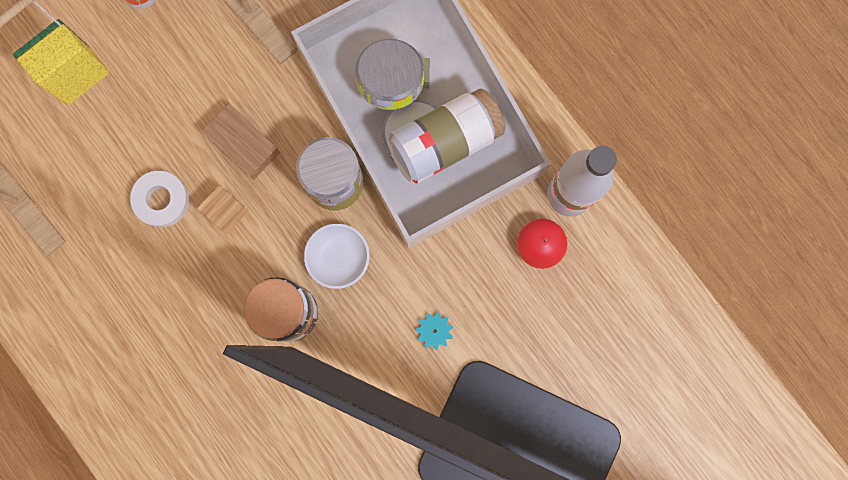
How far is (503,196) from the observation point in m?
1.277

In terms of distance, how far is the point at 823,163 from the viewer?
2.107 meters

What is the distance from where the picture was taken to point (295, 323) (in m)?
1.115

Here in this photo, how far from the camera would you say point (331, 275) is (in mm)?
1260

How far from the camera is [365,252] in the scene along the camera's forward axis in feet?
4.101

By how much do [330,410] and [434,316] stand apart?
6.97 inches

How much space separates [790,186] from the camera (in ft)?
6.894

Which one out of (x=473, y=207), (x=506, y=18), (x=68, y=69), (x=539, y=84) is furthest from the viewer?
(x=506, y=18)

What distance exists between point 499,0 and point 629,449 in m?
1.200

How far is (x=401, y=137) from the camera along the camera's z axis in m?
1.175

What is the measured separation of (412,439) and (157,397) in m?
0.599

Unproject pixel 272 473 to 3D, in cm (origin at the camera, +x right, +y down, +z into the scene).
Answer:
(-19.0, 29.3, 123.8)

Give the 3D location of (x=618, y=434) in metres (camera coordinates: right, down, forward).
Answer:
(0.243, 0.243, 1.234)

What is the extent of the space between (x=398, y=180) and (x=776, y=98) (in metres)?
1.180

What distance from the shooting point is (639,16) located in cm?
214.2

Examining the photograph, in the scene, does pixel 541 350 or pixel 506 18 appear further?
pixel 506 18

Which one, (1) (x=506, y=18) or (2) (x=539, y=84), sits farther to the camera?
(1) (x=506, y=18)
